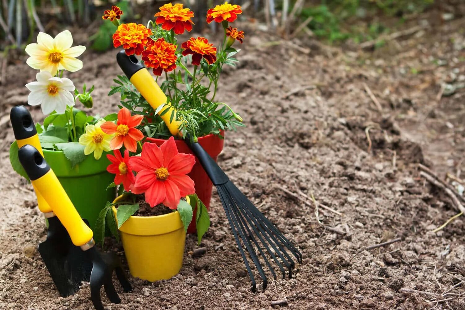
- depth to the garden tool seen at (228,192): 991 mm
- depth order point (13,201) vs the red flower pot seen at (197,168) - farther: point (13,201)
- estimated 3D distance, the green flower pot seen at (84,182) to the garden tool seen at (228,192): 204 mm
